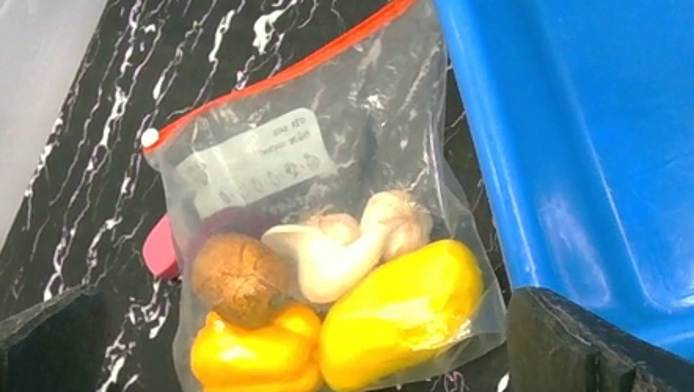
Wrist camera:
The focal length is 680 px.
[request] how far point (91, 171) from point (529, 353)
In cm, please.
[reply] 62.1 centimetres
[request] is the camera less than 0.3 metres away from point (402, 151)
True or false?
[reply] false
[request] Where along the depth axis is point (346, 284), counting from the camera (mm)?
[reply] 408 millimetres
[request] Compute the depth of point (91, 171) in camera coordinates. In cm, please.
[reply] 67.9 centimetres
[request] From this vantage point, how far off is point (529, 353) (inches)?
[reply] 5.2 inches
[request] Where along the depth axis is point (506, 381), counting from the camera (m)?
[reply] 0.396 metres
